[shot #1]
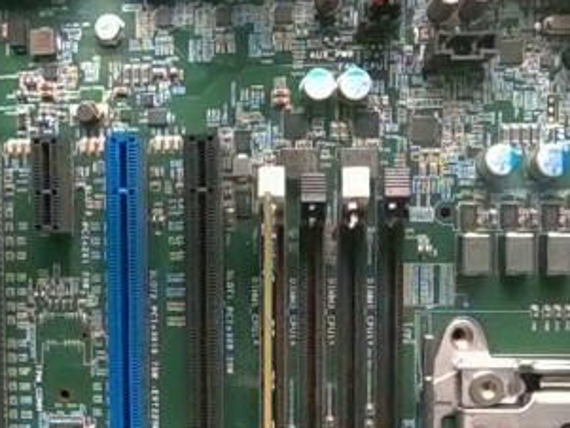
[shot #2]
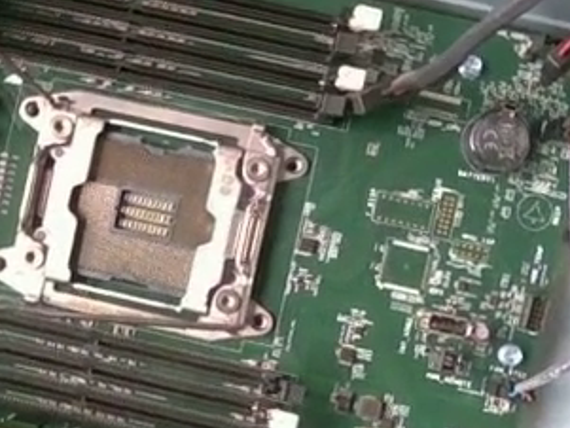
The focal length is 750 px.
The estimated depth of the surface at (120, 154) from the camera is 10.2 inches.
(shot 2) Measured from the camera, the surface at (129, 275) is 10.1 inches away.
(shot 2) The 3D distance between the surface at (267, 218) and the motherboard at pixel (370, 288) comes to 1.7 inches.
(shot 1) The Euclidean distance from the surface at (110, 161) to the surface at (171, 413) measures 2.8 inches.
